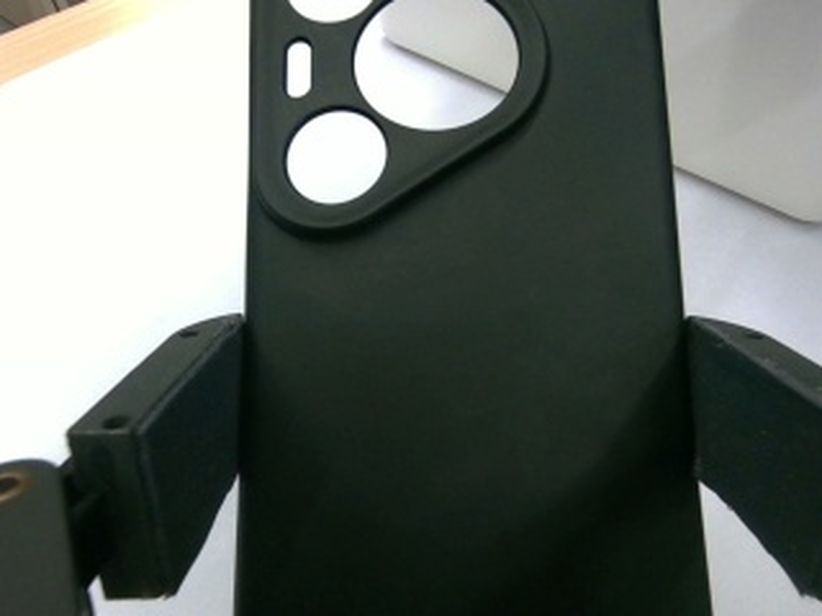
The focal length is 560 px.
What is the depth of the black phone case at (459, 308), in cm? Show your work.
Real size ≈ 6.8 cm
Edge pixels: (247, 308), (682, 308)
Apparent size = 682 - 247 = 435 px
Distance = focal length · real size / apparent size = 560 · 6.8 / 435 = 8.8 cm
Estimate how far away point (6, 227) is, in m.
0.240
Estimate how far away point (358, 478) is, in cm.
8.5
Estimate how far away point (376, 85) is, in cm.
31.4
